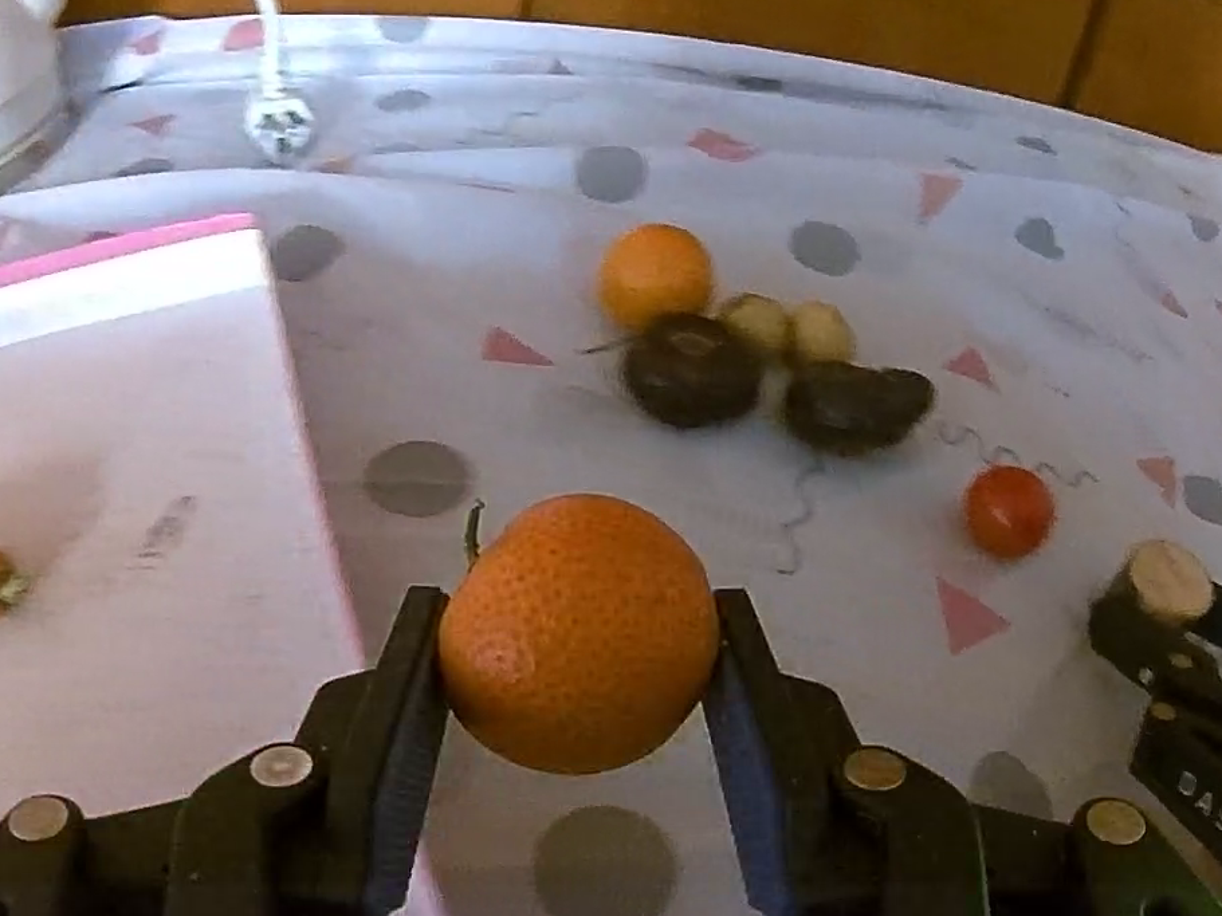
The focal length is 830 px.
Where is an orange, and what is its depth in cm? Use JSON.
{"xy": [577, 632], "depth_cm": 9.6}
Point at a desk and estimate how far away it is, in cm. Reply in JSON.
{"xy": [849, 209], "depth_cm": 36.1}
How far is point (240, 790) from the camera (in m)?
0.069
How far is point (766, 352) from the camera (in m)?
0.278
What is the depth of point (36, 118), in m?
0.350
